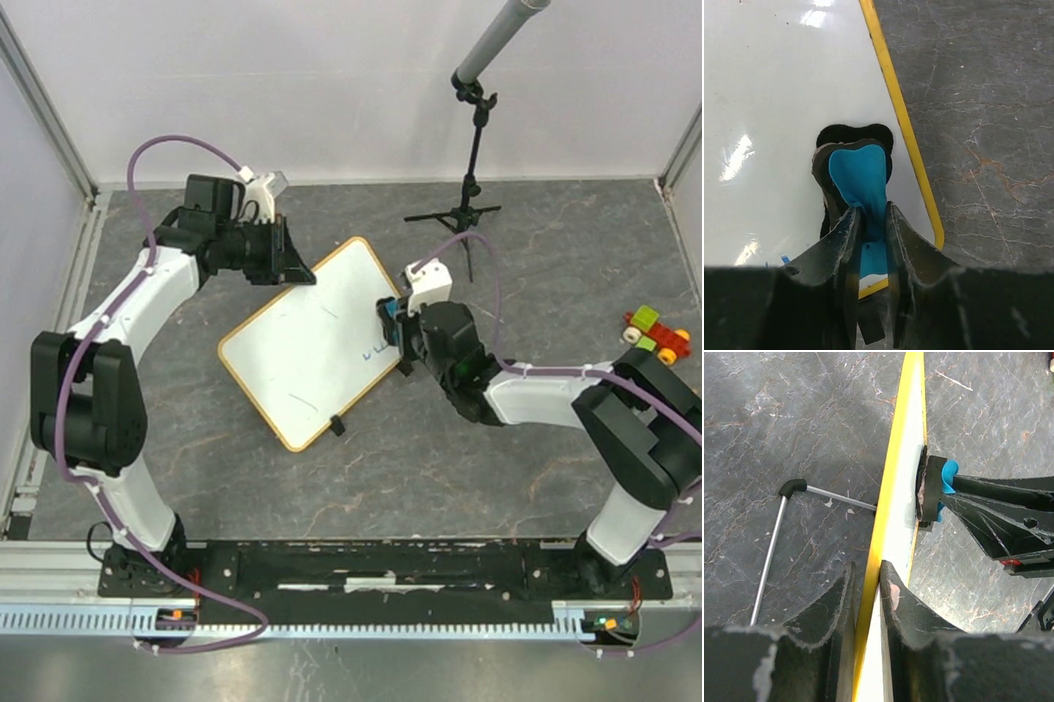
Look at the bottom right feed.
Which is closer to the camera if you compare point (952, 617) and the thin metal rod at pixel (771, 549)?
That would be the thin metal rod at pixel (771, 549).

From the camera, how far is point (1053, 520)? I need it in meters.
The camera is 0.223 meters from point (1053, 520).

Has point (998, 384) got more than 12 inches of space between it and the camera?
Yes

